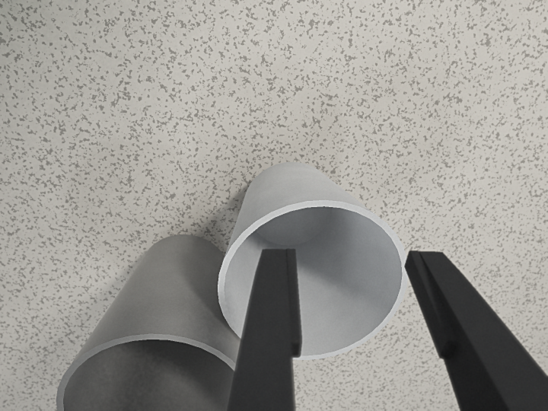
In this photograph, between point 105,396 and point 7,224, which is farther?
point 7,224

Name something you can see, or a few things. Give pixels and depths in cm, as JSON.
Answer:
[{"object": "cup", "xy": [329, 258], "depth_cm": 25.6}]

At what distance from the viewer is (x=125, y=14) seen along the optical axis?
21.6cm

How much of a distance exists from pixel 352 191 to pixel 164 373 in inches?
6.66

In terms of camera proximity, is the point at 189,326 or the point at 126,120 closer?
the point at 189,326

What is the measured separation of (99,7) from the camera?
21.4 cm

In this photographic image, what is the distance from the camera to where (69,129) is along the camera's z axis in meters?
0.24

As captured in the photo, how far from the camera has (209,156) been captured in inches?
9.96

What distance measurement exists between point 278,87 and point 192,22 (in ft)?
0.20

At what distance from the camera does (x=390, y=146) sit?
26.1 cm

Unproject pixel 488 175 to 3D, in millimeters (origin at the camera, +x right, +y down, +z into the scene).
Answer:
(150, -21, 276)

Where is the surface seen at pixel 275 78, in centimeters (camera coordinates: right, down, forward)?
(0.1, -7.6, 23.7)

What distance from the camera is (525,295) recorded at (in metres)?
0.33

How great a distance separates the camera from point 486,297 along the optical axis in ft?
1.06

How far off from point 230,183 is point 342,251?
8.5 cm

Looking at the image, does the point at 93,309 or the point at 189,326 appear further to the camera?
the point at 93,309

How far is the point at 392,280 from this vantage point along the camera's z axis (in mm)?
199

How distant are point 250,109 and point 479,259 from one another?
0.688 ft
